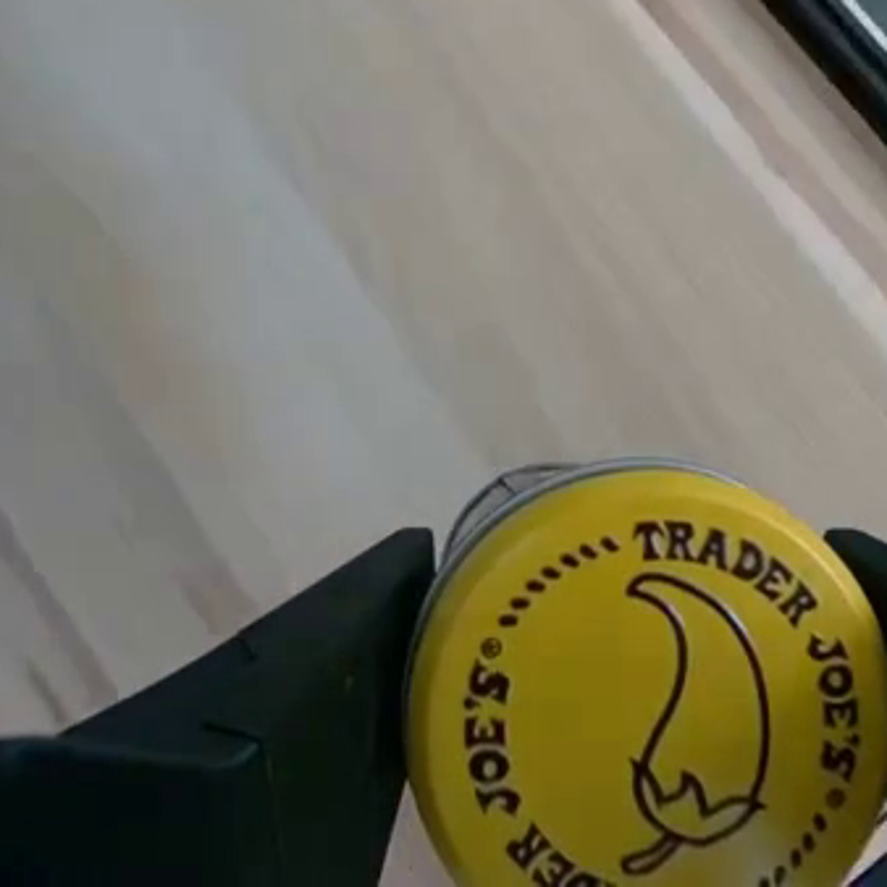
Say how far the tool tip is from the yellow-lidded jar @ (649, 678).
1.2in
